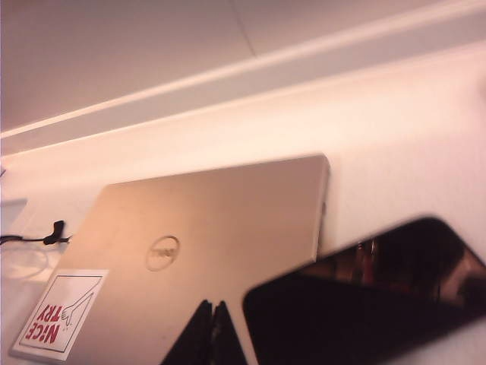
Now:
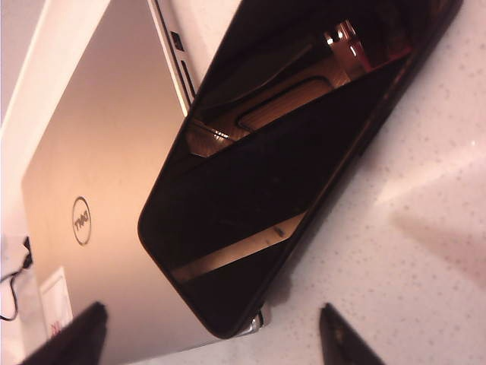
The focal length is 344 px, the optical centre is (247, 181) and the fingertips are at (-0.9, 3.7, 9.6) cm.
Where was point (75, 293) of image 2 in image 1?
[108, 297]
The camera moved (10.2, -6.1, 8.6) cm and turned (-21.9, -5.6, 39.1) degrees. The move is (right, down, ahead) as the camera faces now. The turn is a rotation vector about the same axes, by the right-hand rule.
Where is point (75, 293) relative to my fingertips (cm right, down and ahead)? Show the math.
Match in image 1: (108, 297)
Lens distortion: small
With the camera's turn undone = (108, 297) rotated by (21.9, 5.6, -39.1) degrees = (205, 213)
Shift in x = 205 - 75 = 130 px
Pixels from centre = 205 - 247 = -42 px
Depth = (focal length × move right - pixels from centre × move ahead) / shift = (344 × 10.2 - (-42) × 8.6) / 130 = (3508.8 - (-361.2)) / 130 = 3870 / 130 = 29.8 cm
Right of the camera ≈ -14.7 cm
Down from the camera ≈ 9.6 cm
Offset = (right, down, depth) - fingertips = (-14.7, 9.6, 29.8) - (-0.9, 3.7, 9.6) = (-13.8, 5.9, 20.2) cm
Between the fingers? no
